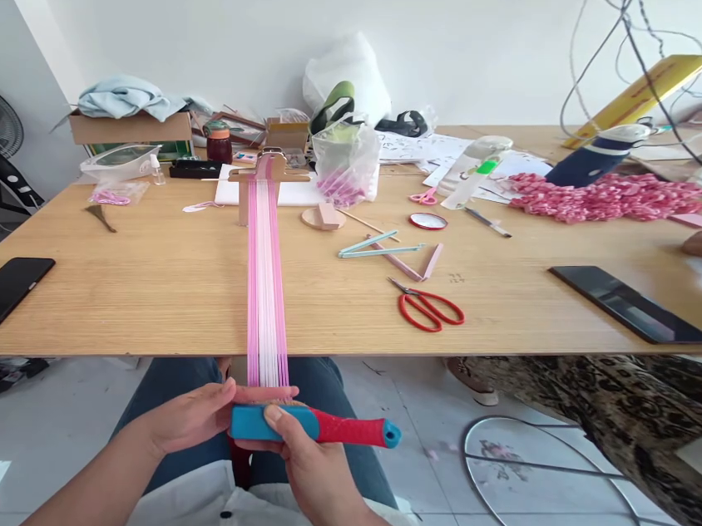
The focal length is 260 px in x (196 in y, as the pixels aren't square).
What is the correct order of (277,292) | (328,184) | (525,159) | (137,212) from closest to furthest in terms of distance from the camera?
(277,292)
(137,212)
(328,184)
(525,159)

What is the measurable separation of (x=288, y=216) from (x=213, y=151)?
1.301 feet

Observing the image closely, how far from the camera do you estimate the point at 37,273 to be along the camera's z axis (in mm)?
271

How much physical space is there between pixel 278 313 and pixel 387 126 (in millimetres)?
1098

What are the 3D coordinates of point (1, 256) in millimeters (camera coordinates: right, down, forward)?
(-601, -10, 268)

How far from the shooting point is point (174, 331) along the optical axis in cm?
30.2

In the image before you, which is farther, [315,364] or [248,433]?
[315,364]

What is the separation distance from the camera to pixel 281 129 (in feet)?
2.63

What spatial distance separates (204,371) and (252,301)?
1.001ft

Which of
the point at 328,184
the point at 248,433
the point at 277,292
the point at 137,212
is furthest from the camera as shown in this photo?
the point at 328,184

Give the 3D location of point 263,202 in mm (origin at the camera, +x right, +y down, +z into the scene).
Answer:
(-136, -133, 411)

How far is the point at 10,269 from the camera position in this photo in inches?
10.11

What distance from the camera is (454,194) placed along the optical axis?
29.64 inches

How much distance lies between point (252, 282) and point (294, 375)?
32.6cm

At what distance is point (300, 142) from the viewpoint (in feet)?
2.77

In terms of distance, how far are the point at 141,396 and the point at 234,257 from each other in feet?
1.23

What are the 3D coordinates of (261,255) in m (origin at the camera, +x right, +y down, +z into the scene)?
(-0.123, -0.014, 0.366)

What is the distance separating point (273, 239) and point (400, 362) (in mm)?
983

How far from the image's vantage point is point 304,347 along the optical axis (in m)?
0.35

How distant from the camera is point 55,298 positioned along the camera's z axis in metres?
0.27

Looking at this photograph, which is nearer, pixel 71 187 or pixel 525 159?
pixel 71 187

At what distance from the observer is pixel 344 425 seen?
0.27m

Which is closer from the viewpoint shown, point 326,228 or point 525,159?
point 326,228
